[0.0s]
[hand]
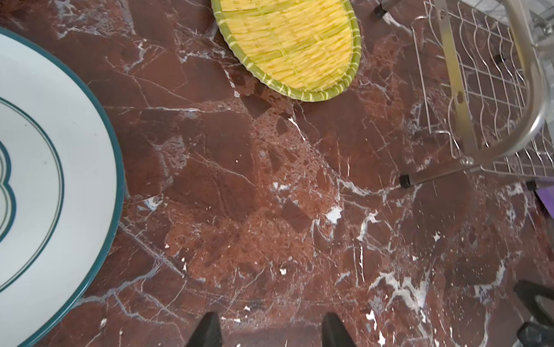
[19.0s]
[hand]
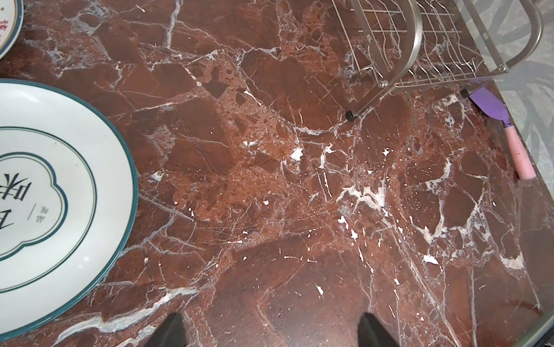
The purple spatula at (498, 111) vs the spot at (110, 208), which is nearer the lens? the spot at (110, 208)
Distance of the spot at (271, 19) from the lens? 43.3 cm
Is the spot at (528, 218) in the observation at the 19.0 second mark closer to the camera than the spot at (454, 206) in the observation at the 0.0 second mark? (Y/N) N
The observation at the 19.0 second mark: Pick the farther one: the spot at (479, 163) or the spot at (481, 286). the spot at (479, 163)
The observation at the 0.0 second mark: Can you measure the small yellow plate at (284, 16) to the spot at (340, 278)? 26.3 cm
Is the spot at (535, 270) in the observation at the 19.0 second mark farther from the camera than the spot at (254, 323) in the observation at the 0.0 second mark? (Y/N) Y
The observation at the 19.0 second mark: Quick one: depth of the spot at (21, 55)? 28.6 cm
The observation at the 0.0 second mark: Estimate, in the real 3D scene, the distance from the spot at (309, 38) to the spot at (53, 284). 30.5 cm
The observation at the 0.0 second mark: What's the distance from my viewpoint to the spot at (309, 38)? 32.1 cm
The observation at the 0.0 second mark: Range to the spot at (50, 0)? 21.8 cm
